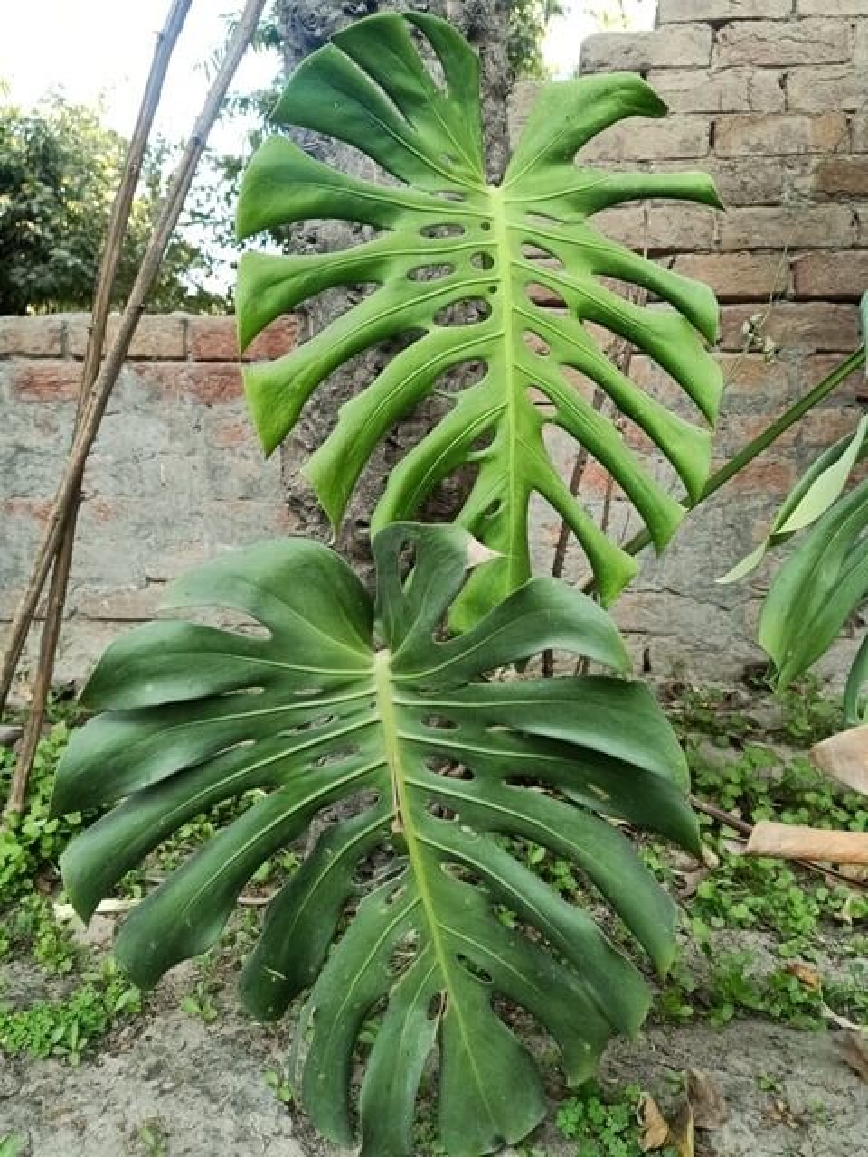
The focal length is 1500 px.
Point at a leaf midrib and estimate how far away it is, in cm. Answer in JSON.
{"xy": [418, 857], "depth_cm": 135.8}
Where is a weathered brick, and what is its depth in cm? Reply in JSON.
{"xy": [718, 89], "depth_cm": 244.2}
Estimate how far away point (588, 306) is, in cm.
145.6
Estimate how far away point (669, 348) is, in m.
1.401
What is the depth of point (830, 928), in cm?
188.5
